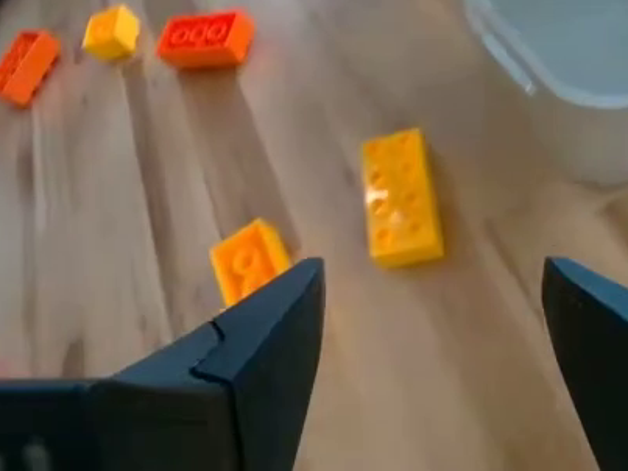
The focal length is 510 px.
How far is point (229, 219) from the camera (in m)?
0.298
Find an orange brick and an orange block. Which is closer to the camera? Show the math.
Orange brick: at (248, 258), depth: about 25.7 cm
Orange block: at (203, 39), depth: about 34.7 cm
Comparison: 25.7 < 34.7
Closer: orange brick
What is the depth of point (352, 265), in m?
0.260
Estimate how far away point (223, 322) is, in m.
0.074
